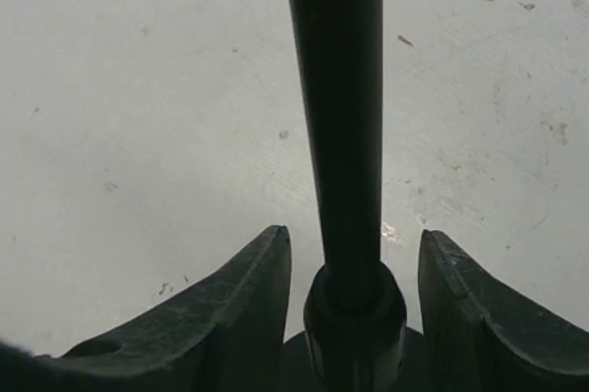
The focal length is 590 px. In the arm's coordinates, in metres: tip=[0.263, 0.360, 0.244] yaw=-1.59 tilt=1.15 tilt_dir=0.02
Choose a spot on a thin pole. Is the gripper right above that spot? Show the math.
Thin pole: pixel (333, 88)
Where the gripper would land: (351, 239)
Error right in the picture ≈ 0.003 m
Error up in the picture ≈ 0.015 m
Picture right, in the arm's axes = (cos(yaw), sin(yaw)) = (cos(-1.59), sin(-1.59)) = (-0.019, -1.000)
Picture up, in the arm's axes = (-sin(yaw), cos(yaw)) = (1.000, -0.019)
Move = error right * picture right + error up * picture up = 0.003 * (-0.019, -1.000) + 0.015 * (1.000, -0.019) = (0.015, -0.003) m
Goal = tip + move = (0.263, 0.360) + (0.015, -0.003) = (0.278, 0.357) m
Distance to move = sqrt(0.015^2 + (-0.003)^2) = 0.015 m
Lined up (within 0.02 m)? 0.015 < 0.02, so yes
